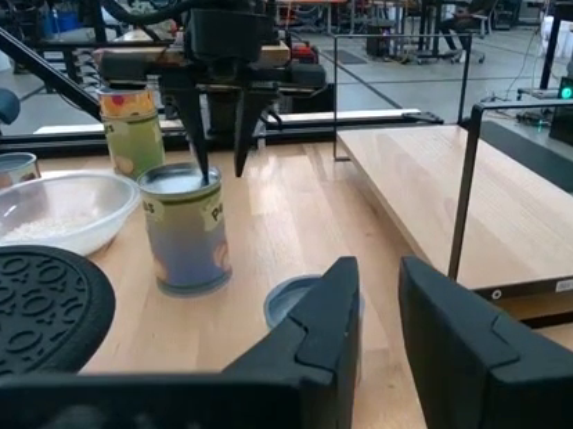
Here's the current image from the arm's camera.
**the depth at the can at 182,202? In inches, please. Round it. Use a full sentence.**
Seen from the camera, the can at 182,202 lies at a depth of 14 inches.

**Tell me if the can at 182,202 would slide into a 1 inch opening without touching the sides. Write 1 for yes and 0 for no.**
0

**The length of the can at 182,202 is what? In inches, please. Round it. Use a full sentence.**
Judging from the image, the can at 182,202 is about 5 inches long.

